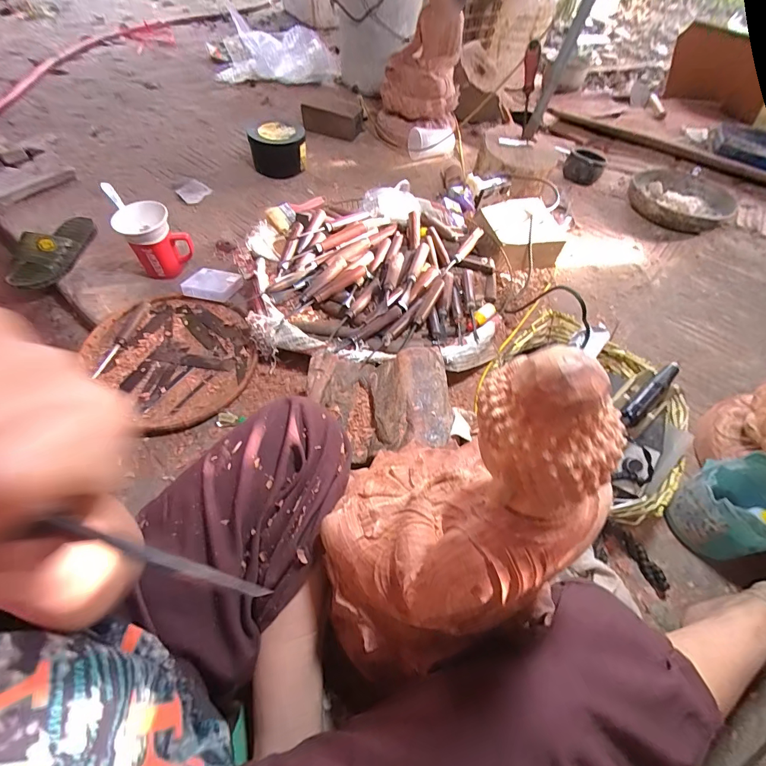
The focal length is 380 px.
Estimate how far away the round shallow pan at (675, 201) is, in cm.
102.7
